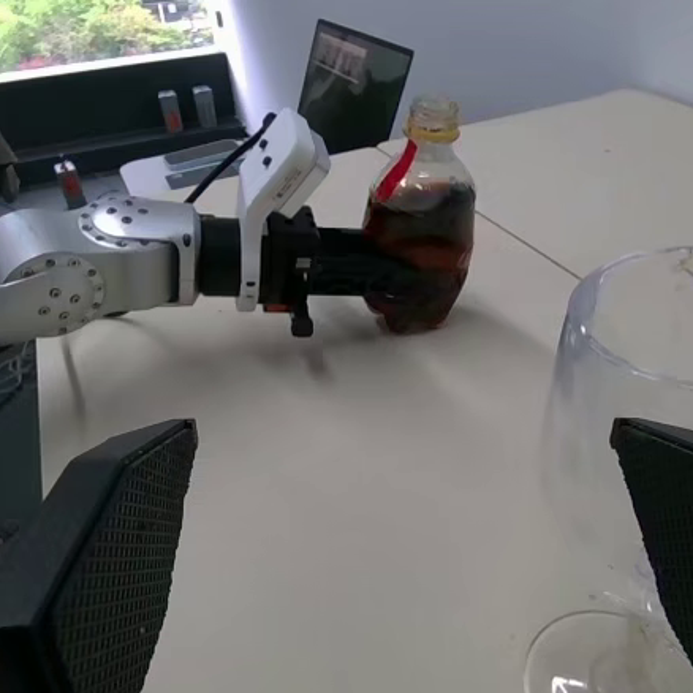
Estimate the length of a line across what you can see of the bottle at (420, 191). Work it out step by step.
Real span ≈ 15.2 cm
Opposite edges: (413, 330), (425, 96)
Span in the image = sqrt((425 - 413)^2 + (330 - 96)^2) = 234 px
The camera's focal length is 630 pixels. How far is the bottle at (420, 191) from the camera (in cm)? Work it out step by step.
Depth = focal length * real span / span in the image = 630 * 15.2 / 234 = 40.9 cm
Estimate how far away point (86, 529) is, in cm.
6.5
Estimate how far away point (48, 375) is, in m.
0.441
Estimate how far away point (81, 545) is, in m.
0.063
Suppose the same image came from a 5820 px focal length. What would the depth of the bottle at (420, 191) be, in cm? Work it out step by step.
Depth = focal length * real span / span in the image = 5820 * 15.2 / 234 = 378.1 cm
